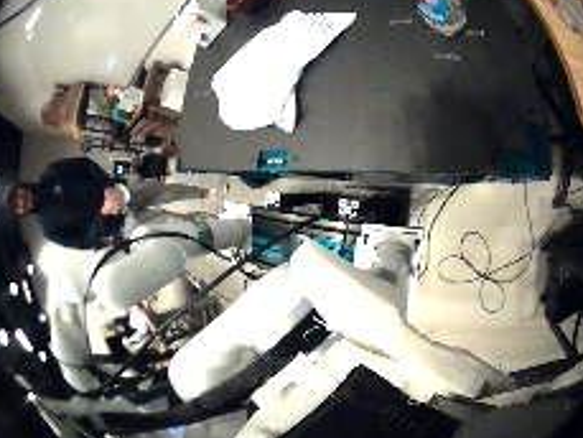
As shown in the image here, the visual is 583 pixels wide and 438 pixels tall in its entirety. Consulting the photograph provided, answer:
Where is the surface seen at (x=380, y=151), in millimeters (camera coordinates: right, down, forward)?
(155, -113, 299)

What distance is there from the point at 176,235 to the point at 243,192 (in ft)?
4.023

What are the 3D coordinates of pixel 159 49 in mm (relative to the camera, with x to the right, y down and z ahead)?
(-1023, -1167, 889)

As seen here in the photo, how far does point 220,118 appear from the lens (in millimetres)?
542

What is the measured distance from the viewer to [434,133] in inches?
9.50

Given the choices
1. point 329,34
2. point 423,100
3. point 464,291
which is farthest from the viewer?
point 464,291

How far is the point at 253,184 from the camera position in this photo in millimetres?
1473

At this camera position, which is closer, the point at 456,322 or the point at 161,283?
the point at 161,283

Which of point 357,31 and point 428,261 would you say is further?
point 428,261

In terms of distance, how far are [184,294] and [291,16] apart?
339.3cm

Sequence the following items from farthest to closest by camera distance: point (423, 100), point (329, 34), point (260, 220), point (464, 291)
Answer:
point (464, 291)
point (260, 220)
point (329, 34)
point (423, 100)

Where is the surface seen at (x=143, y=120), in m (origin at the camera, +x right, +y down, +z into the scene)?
(-1.151, -0.684, 1.132)

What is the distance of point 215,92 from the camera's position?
0.553 meters

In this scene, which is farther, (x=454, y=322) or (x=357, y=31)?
(x=454, y=322)

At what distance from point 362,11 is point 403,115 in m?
0.287

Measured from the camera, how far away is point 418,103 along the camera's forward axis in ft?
0.802

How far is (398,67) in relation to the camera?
24.8cm

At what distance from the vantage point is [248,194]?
5.085 feet

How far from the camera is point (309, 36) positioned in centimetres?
29.9

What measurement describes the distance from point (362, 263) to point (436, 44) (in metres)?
0.474

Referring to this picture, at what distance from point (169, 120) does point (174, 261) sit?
1463mm

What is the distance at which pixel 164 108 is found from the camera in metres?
1.142

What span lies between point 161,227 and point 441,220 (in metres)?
1.202
